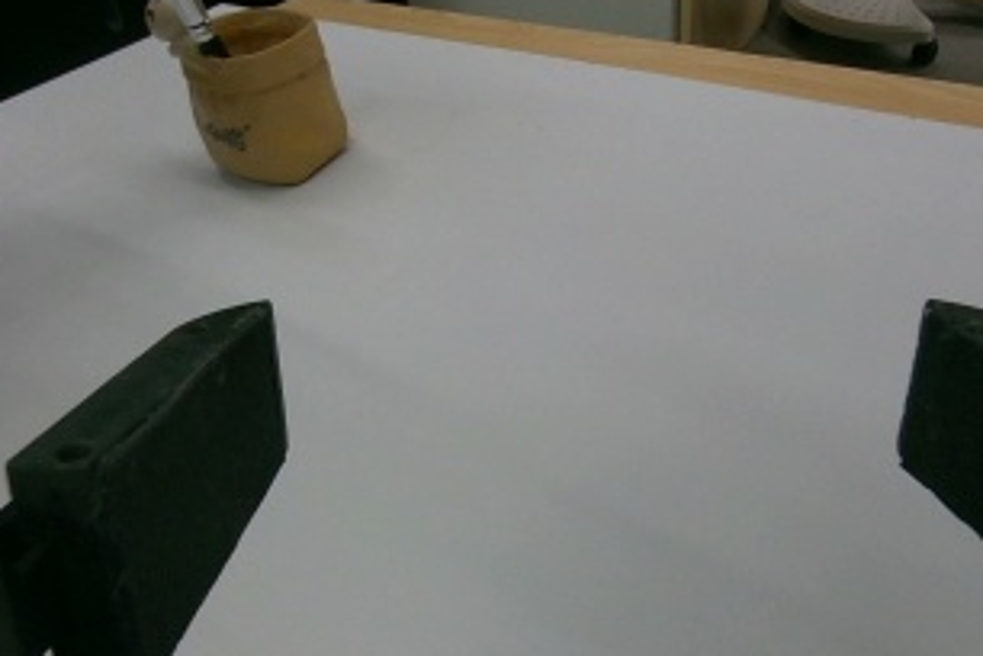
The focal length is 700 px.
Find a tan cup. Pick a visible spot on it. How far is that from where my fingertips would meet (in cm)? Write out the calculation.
Where the fingertips would meet: pixel (583, 326), depth ≈ 11.2 cm
Tan cup: pixel (261, 91), depth ≈ 35.9 cm
Forward = object depth - fingertip depth = 35.9 - 11.2 = 24.7 cm
Right of the fingertips ≈ -14.6 cm
Down from the fingertips ≈ -10.7 cm
Distance = √(forward² + right² + down²) = √(24.7² + (-14.6)² + (-10.7)²) = 30.6 cm
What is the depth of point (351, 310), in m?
0.308
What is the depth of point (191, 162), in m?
0.430
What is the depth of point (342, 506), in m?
0.233
